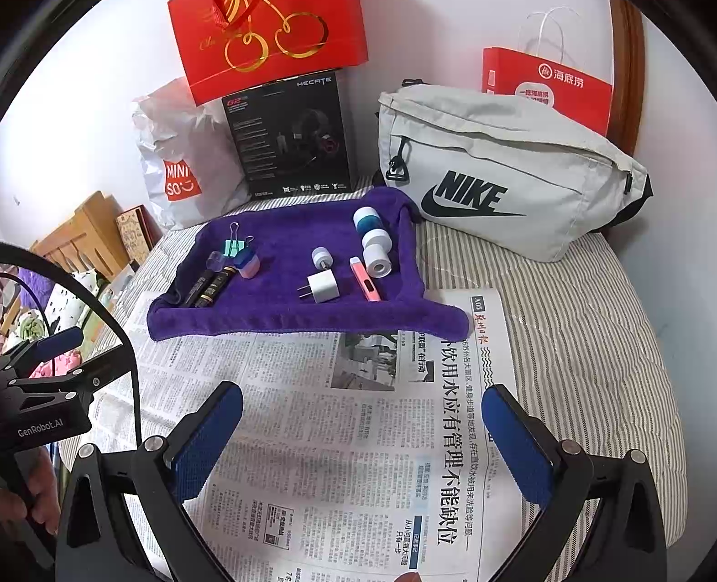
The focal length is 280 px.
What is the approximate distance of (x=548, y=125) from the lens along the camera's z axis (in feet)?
0.796

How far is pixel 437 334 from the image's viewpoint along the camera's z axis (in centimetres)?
26.7

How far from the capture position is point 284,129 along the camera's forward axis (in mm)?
414

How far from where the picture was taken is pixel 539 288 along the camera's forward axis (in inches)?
11.78

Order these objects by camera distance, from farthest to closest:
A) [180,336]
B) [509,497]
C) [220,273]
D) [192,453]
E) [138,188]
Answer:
[138,188] → [220,273] → [180,336] → [509,497] → [192,453]

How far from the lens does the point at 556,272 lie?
0.315m

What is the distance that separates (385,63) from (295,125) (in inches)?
7.96

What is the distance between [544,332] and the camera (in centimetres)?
25.7

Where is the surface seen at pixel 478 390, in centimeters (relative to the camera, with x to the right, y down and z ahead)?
(10.9, 8.9, 22.5)

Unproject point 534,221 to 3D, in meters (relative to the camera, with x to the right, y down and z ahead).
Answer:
(0.218, -0.089, 0.293)

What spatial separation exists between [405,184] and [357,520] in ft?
1.326

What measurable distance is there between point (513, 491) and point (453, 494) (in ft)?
0.171

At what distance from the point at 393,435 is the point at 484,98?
1.355 feet

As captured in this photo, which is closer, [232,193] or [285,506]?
[285,506]

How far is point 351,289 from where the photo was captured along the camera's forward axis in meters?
0.328

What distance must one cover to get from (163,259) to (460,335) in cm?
53.6

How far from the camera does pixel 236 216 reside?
0.431 m

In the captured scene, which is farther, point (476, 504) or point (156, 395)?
point (156, 395)

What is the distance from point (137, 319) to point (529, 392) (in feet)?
1.750

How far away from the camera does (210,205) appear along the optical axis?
478 millimetres

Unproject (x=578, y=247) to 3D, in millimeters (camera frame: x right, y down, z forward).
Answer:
(349, -74, 343)

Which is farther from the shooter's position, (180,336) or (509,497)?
(180,336)

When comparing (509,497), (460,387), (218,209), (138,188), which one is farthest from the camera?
(138,188)
